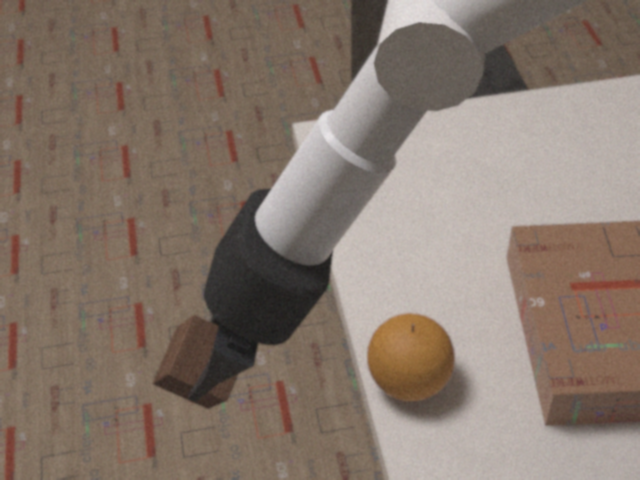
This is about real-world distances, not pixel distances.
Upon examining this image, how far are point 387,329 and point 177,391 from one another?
1.011 ft

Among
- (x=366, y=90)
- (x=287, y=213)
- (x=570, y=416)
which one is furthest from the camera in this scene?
(x=570, y=416)

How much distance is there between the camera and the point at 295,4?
2832 mm

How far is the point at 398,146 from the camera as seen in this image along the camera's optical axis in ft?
1.710

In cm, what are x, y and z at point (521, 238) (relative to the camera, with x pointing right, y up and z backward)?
(20.5, 0.2, -100.9)

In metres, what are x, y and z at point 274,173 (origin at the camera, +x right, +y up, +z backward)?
(-0.108, 0.157, -2.341)

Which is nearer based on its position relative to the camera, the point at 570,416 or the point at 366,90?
the point at 366,90

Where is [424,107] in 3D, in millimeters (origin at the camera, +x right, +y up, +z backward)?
(52, 66, -491)

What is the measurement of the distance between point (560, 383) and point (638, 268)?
169mm

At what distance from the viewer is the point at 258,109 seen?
2508 millimetres

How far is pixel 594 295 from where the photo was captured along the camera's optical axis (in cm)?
95.5

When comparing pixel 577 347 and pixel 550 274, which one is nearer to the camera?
pixel 577 347

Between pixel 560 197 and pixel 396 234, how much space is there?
19.6cm

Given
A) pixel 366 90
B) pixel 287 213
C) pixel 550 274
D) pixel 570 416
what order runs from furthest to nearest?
pixel 550 274, pixel 570 416, pixel 287 213, pixel 366 90

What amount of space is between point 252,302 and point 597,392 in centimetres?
44.4

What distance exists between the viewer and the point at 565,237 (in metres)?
1.008

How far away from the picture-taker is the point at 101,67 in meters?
2.643

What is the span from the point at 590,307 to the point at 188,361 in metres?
0.472

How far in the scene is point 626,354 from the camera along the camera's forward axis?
0.905m

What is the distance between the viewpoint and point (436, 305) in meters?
1.016

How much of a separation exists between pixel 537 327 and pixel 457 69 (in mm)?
505

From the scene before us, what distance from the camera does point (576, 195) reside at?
112.3 cm
